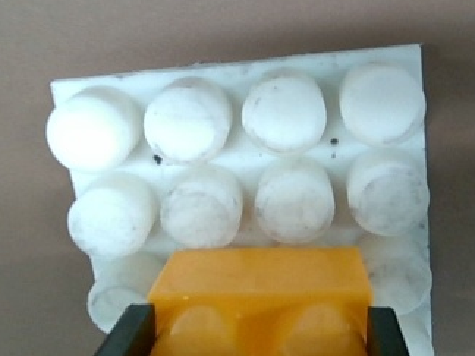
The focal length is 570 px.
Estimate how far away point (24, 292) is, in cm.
22.4
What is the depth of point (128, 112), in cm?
18.8
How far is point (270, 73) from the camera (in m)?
0.191
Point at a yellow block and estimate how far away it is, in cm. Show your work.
Position in the image: (257, 321)
Endpoints: (157, 337), (364, 337)
Apparent size = 364 − 157 = 207 px
Actual size ≈ 5.1 cm
Distance = focal length × actual size ÷ apparent size = 570 × 5.1 ÷ 207 = 14.0 cm
